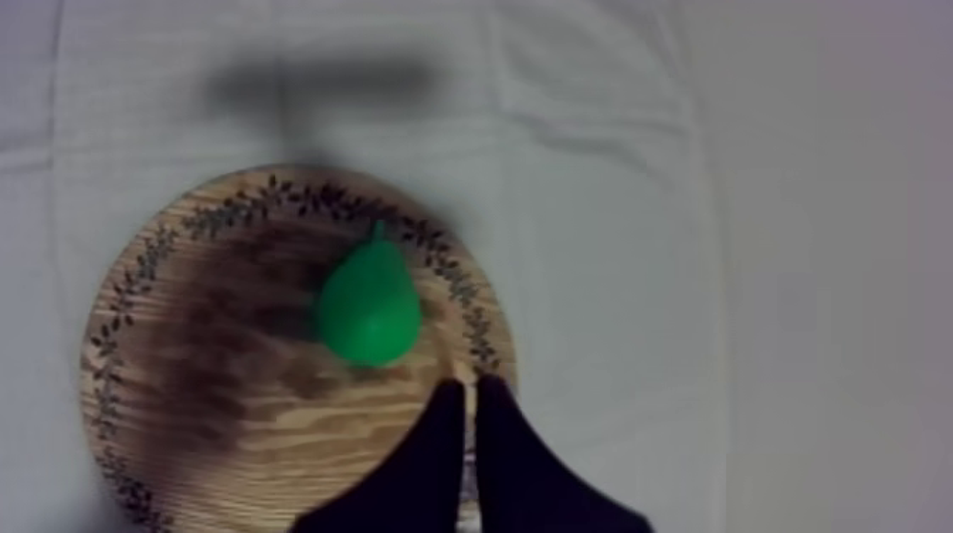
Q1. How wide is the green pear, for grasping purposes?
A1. 2.5 inches

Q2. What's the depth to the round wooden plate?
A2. 12.6 inches

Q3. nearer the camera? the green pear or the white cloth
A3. the green pear

